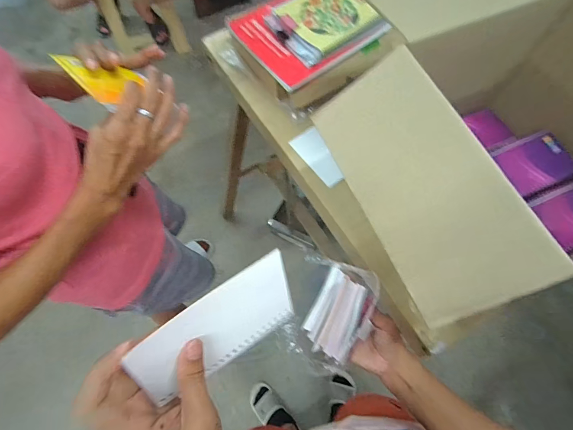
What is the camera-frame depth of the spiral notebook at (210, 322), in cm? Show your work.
Edge pixels: (134, 382), (287, 277)
True span across the view ≈ 14.4 cm
Span in pixels = sqrt((287 - 134)^2 + (382 - 277)^2) = 186 px
Focal length ≈ 330 px
Distance from the camera = focal length * true span / span in pixels = 330 * 14.4 / 186 = 25.5 cm
